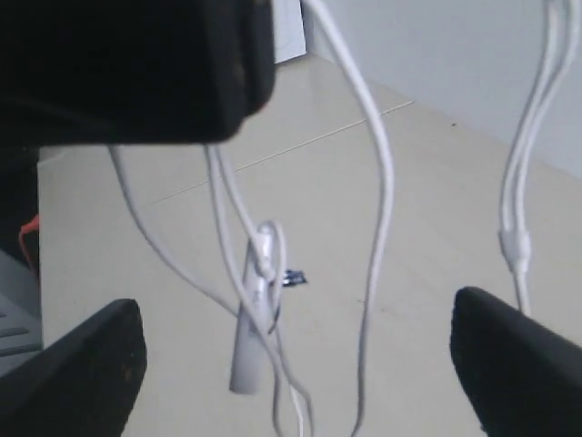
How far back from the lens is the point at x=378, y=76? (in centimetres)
94.2cm.

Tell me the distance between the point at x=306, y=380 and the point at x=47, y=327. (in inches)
13.3in.

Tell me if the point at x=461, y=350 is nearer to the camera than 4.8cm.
No.

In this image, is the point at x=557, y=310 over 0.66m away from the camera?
No.

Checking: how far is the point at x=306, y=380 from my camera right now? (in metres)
0.443m.

